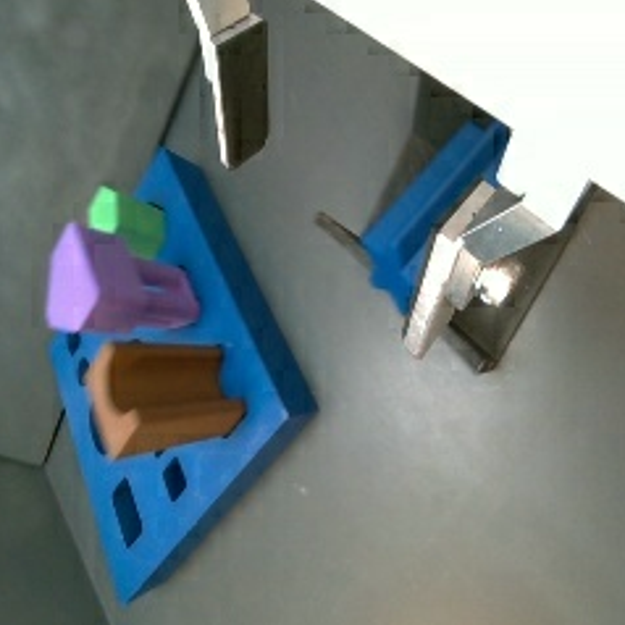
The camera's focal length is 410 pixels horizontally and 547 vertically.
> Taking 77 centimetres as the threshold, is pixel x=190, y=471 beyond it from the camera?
No.
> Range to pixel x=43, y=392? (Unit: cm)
Roughly 49.2 centimetres.
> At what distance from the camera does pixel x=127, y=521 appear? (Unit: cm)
Close to 38.4 centimetres.
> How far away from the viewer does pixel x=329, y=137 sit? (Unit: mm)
Depth: 349 millimetres.
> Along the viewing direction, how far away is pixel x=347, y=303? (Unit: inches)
13.1 inches.
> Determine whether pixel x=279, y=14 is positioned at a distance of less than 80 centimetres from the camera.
Yes.
